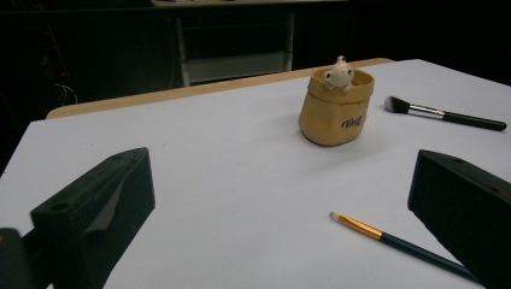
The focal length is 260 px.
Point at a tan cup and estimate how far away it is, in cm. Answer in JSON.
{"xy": [333, 117], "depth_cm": 30.2}
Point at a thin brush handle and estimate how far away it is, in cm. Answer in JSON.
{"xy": [453, 117], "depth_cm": 37.2}
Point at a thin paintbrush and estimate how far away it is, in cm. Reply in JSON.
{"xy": [386, 237], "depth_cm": 21.1}
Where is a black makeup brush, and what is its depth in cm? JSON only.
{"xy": [397, 105], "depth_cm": 39.4}
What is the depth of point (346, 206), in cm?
24.4
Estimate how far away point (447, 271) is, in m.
0.19
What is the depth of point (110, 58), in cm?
155.1
